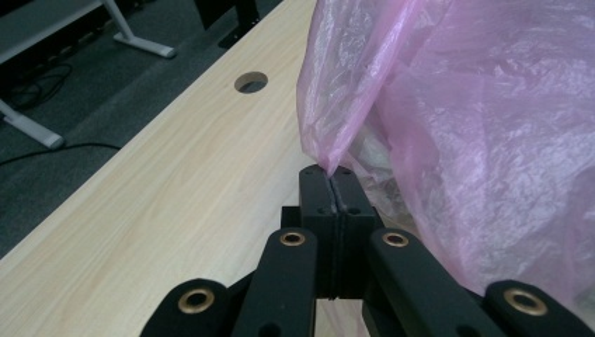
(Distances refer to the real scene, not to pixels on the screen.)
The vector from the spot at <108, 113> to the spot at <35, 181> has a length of 1.4 ft.
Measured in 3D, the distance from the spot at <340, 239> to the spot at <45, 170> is 5.5 ft.
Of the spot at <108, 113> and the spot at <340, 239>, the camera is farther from the spot at <108, 113>.
